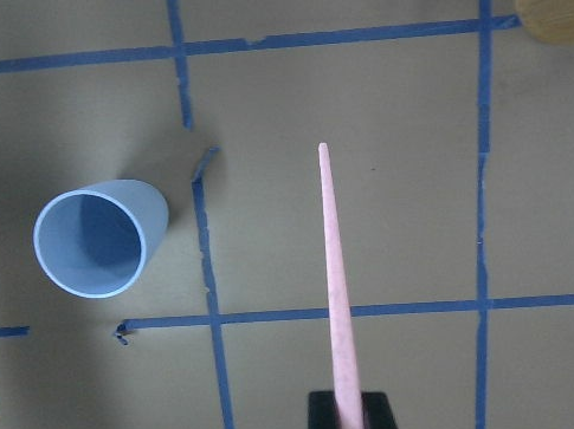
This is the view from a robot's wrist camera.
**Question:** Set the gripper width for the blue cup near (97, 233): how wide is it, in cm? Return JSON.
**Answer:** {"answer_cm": 10.0}

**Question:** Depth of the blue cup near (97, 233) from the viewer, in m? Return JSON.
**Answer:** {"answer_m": 0.458}

